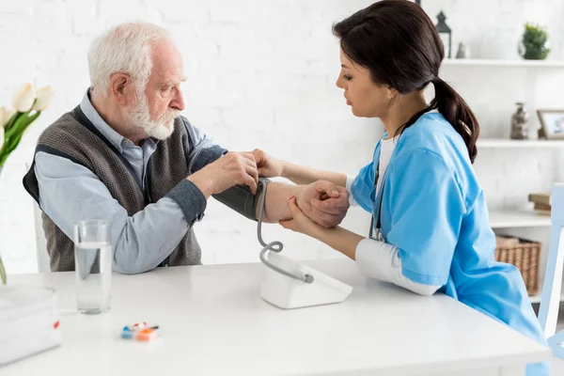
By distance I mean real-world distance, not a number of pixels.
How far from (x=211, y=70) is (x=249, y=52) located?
0.20 metres

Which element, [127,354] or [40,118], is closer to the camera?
[127,354]

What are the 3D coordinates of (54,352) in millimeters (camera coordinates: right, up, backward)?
(-353, -254, -1113)

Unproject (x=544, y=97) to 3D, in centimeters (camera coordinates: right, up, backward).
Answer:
(141, 49, -386)

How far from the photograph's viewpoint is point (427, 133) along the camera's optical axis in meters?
1.48

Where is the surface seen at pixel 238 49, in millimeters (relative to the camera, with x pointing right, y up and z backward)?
(-205, 650, -3367)

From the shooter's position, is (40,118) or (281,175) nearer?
(281,175)

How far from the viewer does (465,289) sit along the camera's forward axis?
153 cm

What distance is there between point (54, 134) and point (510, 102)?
2.74 metres

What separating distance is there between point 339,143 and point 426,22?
79.1 inches

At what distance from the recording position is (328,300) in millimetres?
1380

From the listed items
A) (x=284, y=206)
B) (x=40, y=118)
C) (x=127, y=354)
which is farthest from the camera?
(x=40, y=118)

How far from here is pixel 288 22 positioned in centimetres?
341

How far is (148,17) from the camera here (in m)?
3.24

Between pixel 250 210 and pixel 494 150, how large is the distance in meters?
2.17

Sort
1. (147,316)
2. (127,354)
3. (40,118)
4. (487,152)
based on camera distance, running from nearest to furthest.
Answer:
(127,354), (147,316), (40,118), (487,152)

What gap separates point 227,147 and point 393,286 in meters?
1.98

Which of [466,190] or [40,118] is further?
[40,118]

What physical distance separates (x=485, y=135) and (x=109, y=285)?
2857 millimetres

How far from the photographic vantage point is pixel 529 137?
3.82 meters

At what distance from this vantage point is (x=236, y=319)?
50.7 inches

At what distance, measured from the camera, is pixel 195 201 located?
1642mm

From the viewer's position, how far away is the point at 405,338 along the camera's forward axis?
1204 mm
